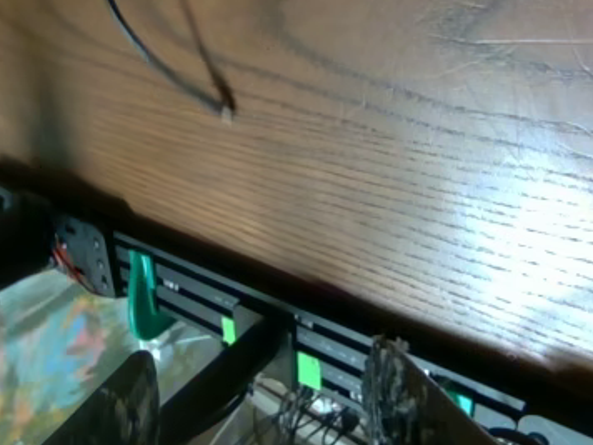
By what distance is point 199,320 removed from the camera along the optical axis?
391 mm

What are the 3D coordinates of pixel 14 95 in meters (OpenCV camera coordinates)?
(-0.248, -0.111, 0.450)

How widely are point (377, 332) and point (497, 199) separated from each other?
0.107m

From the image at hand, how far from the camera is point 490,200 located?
0.819ft

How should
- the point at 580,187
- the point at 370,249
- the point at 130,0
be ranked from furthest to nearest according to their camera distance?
the point at 130,0, the point at 370,249, the point at 580,187

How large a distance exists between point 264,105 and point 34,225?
0.869ft

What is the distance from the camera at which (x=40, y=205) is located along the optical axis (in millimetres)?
451

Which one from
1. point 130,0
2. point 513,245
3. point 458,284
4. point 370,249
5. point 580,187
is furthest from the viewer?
point 130,0

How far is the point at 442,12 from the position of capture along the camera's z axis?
22.6cm

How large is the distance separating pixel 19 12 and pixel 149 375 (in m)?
0.408

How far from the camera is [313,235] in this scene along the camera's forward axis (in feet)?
1.043

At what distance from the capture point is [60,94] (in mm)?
408

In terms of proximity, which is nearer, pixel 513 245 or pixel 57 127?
pixel 513 245

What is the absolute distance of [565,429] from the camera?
0.249 metres

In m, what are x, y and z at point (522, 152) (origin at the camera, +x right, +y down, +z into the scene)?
(0.093, -0.029, 0.233)

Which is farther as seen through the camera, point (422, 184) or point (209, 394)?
point (209, 394)

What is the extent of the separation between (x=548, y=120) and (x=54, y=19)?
1.096 ft

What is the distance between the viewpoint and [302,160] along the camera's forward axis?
0.300 metres

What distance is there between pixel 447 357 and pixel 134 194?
0.248 meters

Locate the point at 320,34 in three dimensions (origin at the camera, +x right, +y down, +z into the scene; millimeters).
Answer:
(11, -92, 261)

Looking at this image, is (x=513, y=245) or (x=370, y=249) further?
(x=370, y=249)

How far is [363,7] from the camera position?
244 mm

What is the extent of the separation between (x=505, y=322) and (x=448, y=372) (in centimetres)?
3.8
